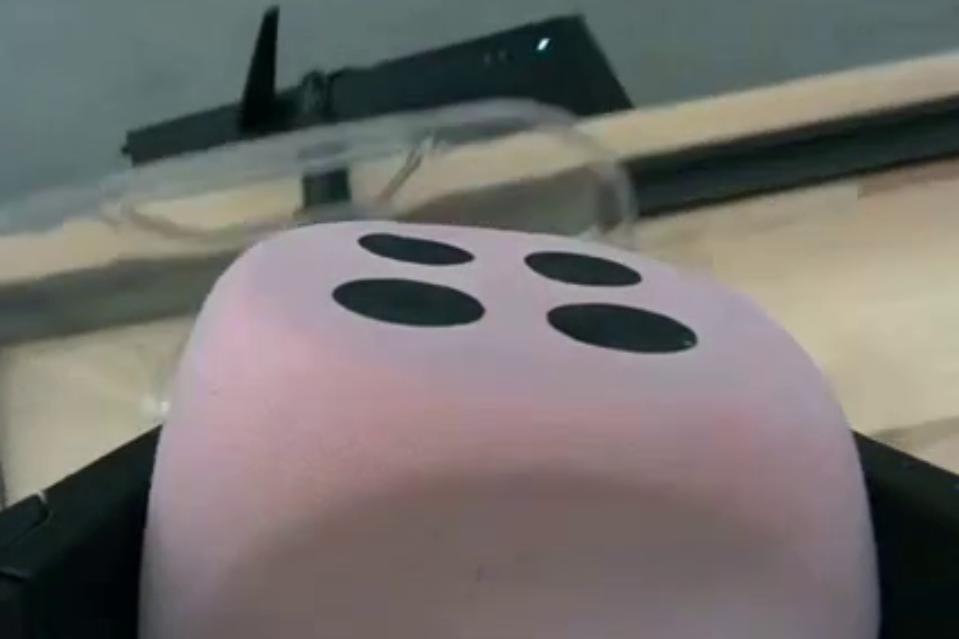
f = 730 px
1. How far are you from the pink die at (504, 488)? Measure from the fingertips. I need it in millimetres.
50 millimetres
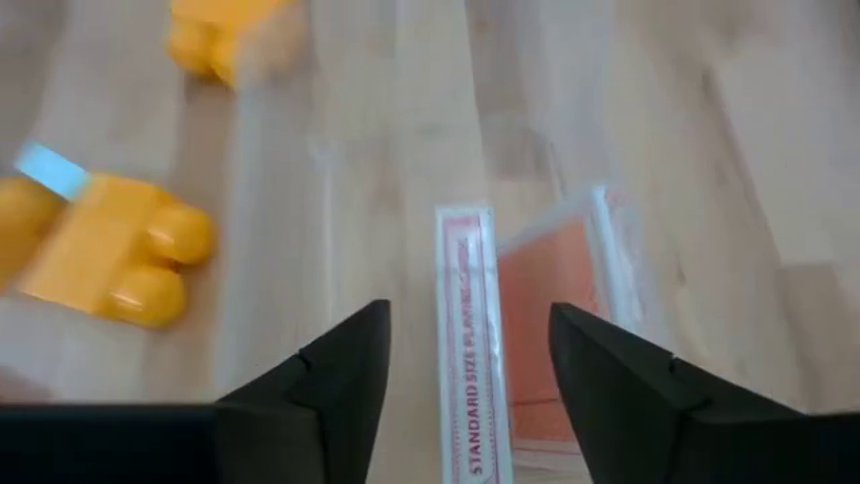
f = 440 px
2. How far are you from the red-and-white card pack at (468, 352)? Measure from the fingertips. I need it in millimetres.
25 millimetres
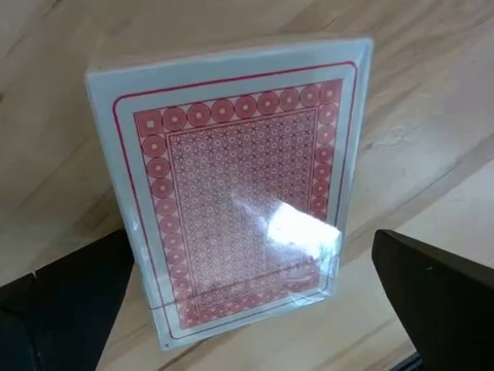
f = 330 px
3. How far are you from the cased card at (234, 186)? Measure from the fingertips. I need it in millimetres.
26 millimetres
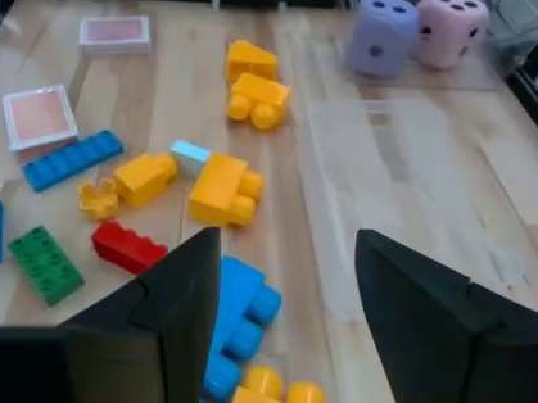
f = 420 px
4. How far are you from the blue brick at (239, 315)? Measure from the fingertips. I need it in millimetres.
224 millimetres
